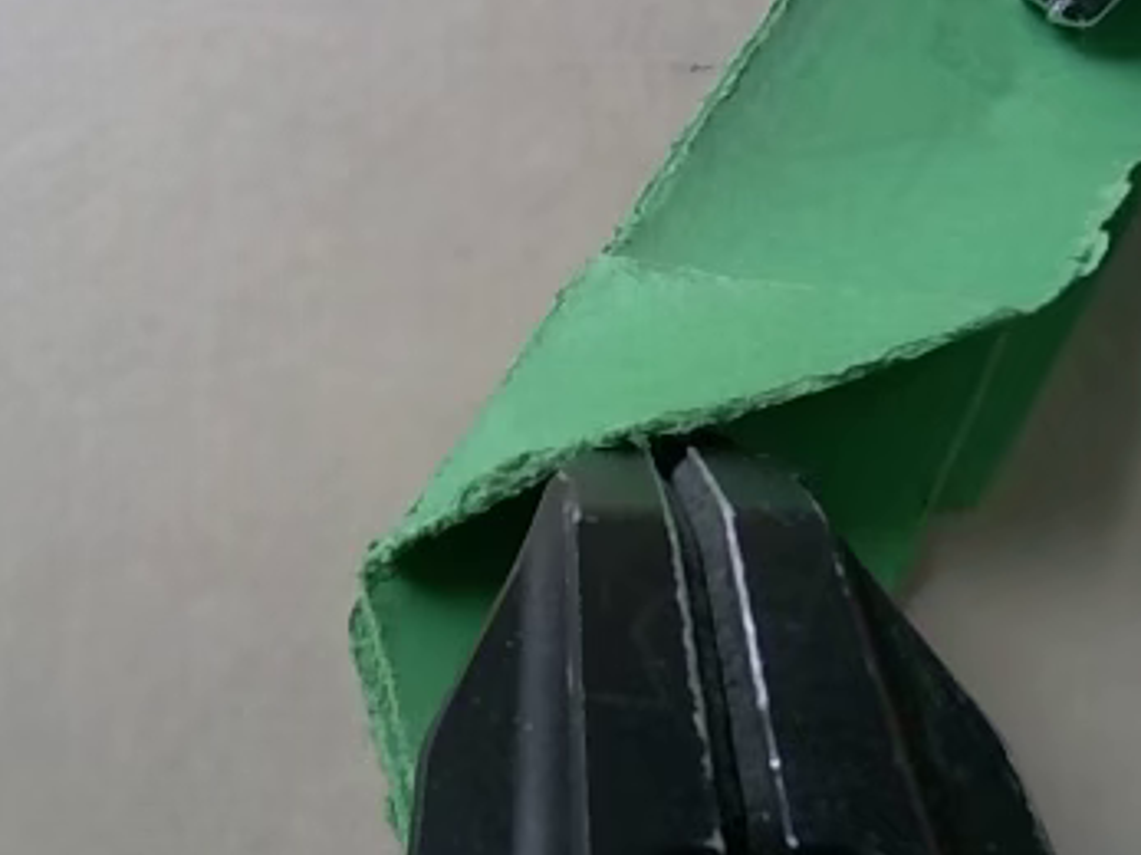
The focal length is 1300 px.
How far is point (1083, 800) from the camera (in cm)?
9.3
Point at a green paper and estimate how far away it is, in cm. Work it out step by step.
Position in the image: (863, 248)
Edges: (642, 195), (1000, 453)
Size in the image = √((1000 − 642)² + (453 − 195)²) = 441 px
Real size ≈ 3.9 cm
Distance from the camera = focal length × real size ÷ size in the image = 1300 × 3.9 ÷ 441 = 11.5 cm
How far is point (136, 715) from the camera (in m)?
0.098
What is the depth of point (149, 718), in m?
0.098
